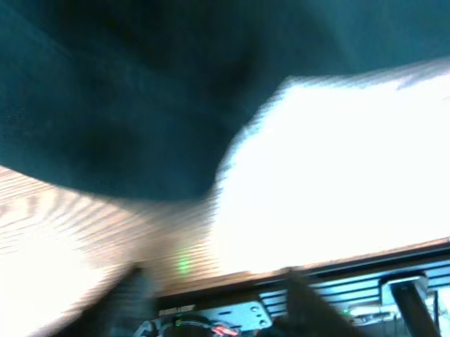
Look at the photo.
| fingertip distance (the dark fabric located at (99, 93)) | 6.0 inches. |
